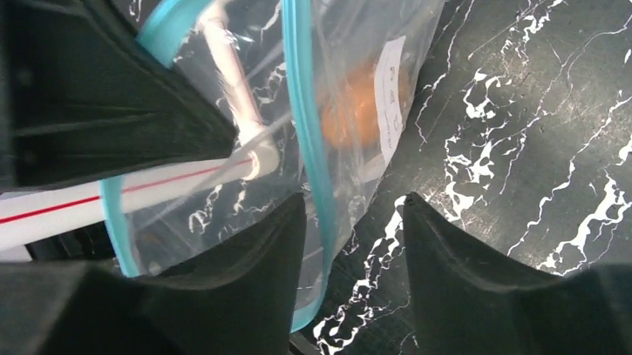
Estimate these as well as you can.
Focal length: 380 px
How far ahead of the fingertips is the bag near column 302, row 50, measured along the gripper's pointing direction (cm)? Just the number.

2.0

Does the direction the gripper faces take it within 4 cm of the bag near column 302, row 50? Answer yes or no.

no

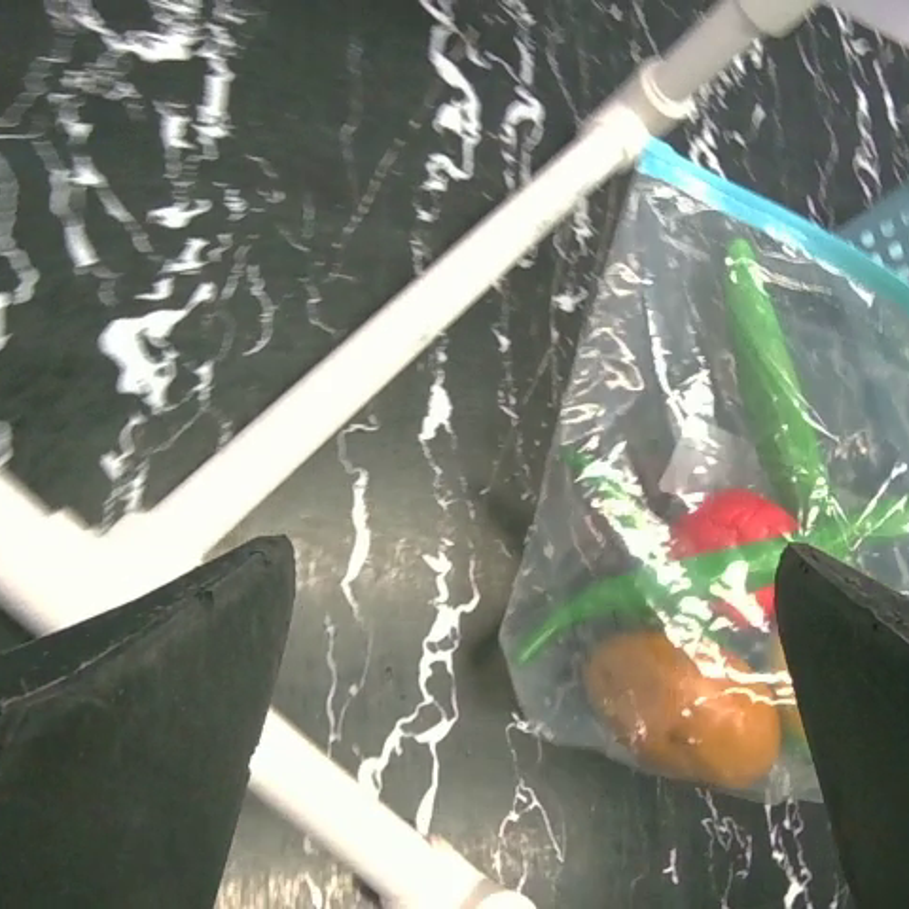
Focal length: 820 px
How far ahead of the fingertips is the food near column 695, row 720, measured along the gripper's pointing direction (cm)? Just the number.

4.9

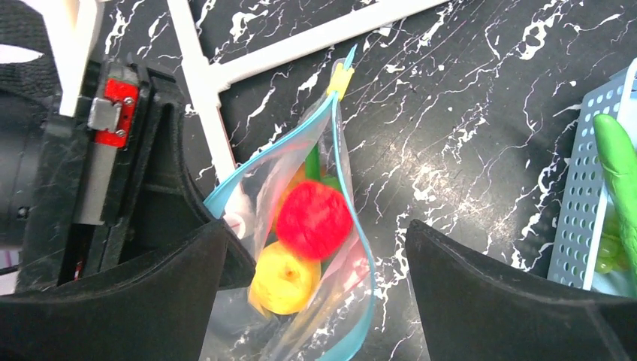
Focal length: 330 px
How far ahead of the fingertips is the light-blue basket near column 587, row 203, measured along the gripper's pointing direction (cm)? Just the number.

8.7

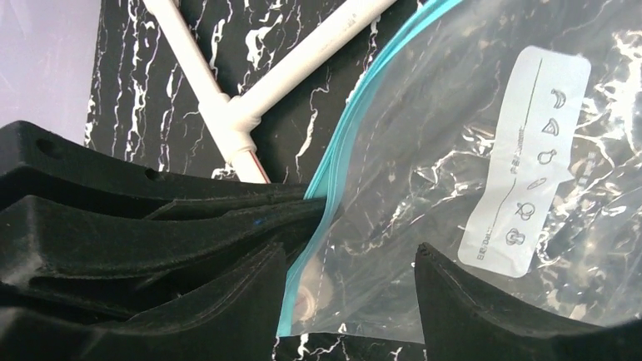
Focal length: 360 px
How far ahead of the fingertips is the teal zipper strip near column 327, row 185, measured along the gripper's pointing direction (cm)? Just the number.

2.7

